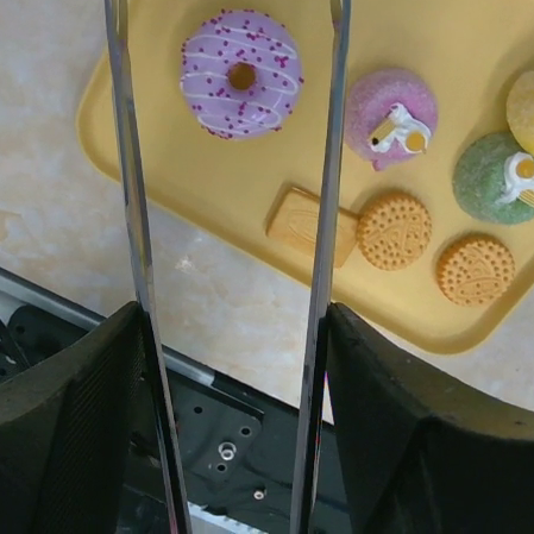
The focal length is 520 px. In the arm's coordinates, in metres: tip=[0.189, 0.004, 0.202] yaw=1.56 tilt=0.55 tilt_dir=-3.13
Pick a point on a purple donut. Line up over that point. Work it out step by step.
Purple donut: at (242, 56)
Going straight down, the gripper lands at: (237, 185)
Offset right in the image ≈ 0.002 m
Offset up in the image ≈ 0.076 m
Image right, in the arm's axes = (cos(yaw), sin(yaw)) = (cos(1.56), sin(1.56)) = (0.011, 1.000)
Image up, in the arm's axes = (-sin(yaw), cos(yaw)) = (-1.000, 0.011)
Move = offset right · image right + offset up · image up = 0.002 · (0.011, 1.000) + 0.076 · (-1.000, 0.011) = (-0.076, 0.003) m
Target = tip + move = (0.189, 0.004) + (-0.076, 0.003) = (0.113, 0.007) m
Distance to move = √((-0.076)² + 0.003²) = 0.076 m
Lined up before the move (within 0.02 m)? 0.076 ≥ 0.02, so no
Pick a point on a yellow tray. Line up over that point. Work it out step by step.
Yellow tray: at (483, 35)
Going straight down, the gripper lands at: (237, 185)
Offset right in the image ≈ 0.140 m
Offset up in the image ≈ 0.090 m
Image right, in the arm's axes = (cos(yaw), sin(yaw)) = (cos(1.56), sin(1.56)) = (0.011, 1.000)
Image up, in the arm's axes = (-sin(yaw), cos(yaw)) = (-1.000, 0.011)
Move = offset right · image right + offset up · image up = 0.140 · (0.011, 1.000) + 0.090 · (-1.000, 0.011) = (-0.088, 0.141) m
Target = tip + move = (0.189, 0.004) + (-0.088, 0.141) = (0.101, 0.145) m
Distance to move = √((-0.088)² + 0.141²) = 0.166 m
Lined up before the move (within 0.02 m)? 0.166 ≥ 0.02, so no
